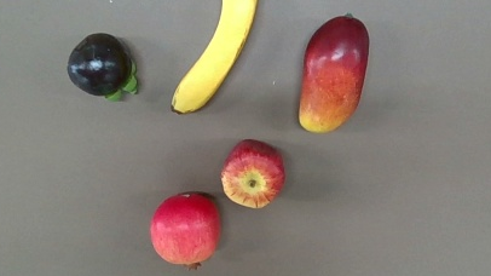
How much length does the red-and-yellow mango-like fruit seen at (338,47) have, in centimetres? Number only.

11.5

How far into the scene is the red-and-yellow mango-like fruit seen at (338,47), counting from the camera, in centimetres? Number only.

44.5

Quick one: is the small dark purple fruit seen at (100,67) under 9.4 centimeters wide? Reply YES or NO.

YES

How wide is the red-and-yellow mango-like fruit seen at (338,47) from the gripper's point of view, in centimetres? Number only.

5.9

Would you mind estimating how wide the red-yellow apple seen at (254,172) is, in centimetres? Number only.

6.4

